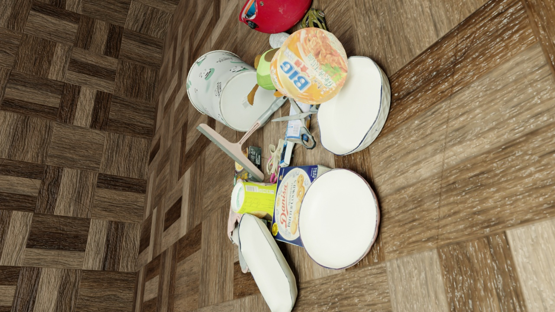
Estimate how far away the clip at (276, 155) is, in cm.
106.8
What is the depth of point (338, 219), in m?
0.746
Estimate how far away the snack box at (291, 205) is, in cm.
92.5
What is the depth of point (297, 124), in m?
0.966
